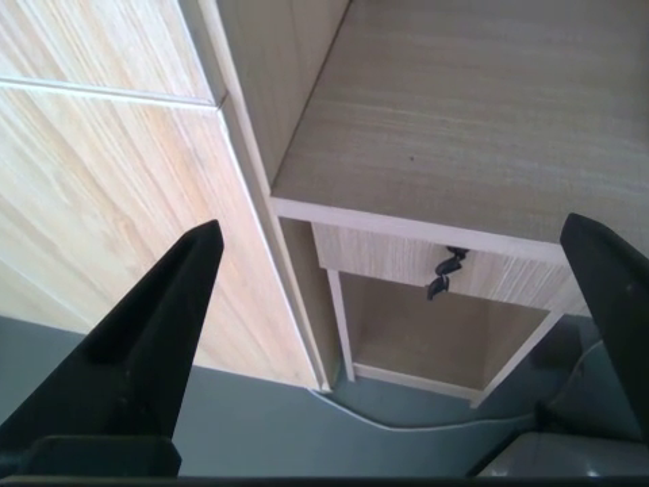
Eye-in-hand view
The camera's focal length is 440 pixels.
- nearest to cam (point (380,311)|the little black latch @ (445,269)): the little black latch @ (445,269)
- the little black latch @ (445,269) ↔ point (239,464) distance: 0.717 m
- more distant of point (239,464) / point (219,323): point (239,464)
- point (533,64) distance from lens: 0.448 m
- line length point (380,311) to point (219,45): 0.718 m
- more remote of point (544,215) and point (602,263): point (544,215)
